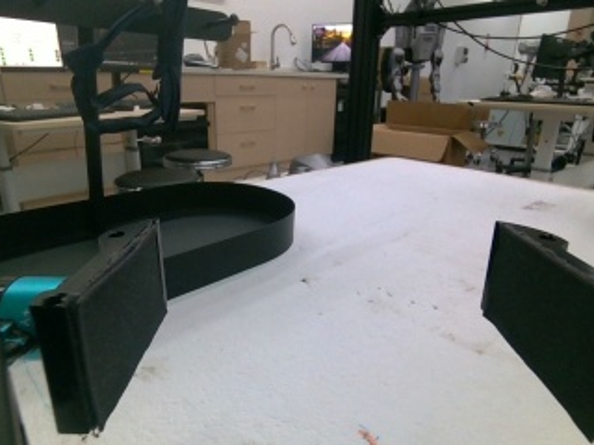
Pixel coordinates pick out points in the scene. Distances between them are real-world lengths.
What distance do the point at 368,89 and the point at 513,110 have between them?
74.6 centimetres

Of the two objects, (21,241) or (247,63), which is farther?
(247,63)

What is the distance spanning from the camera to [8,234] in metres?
0.310

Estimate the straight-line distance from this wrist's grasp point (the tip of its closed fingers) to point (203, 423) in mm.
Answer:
102

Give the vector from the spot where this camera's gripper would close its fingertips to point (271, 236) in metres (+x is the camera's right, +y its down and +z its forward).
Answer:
(-0.026, 0.003, 0.197)

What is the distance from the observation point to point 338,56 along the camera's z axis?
3752 mm

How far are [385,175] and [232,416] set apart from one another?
51.0 centimetres

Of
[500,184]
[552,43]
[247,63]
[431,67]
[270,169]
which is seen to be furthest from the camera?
[431,67]

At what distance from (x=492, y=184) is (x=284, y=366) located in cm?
50.3

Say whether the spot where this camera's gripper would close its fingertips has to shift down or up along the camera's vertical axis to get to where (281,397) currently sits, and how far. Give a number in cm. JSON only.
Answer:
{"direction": "down", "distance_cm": 7.2}

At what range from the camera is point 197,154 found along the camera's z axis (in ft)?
6.275

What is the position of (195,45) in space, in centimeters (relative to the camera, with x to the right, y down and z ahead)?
(-73.1, -127.8, 287.3)

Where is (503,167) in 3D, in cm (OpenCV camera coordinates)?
(192.0, -50.9, 379.3)

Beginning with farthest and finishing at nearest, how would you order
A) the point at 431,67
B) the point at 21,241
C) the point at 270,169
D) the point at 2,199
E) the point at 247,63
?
the point at 431,67, the point at 270,169, the point at 247,63, the point at 2,199, the point at 21,241

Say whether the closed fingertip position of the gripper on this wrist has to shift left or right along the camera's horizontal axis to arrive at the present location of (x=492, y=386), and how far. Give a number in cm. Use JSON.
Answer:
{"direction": "right", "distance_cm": 8.7}

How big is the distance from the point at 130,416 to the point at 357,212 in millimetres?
324

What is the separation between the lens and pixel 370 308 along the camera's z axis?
255mm

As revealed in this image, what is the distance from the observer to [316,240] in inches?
14.31

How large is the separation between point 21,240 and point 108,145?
194.2 cm

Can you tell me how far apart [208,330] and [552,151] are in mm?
2122

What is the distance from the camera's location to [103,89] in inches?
91.19

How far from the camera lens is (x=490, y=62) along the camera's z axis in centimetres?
456.0

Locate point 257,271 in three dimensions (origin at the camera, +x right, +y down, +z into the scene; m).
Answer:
(-0.030, 0.037, 0.301)

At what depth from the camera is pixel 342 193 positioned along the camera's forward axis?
1.696 ft

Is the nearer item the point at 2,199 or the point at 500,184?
the point at 500,184

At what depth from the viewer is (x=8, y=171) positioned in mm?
1519

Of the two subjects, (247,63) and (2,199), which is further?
(247,63)
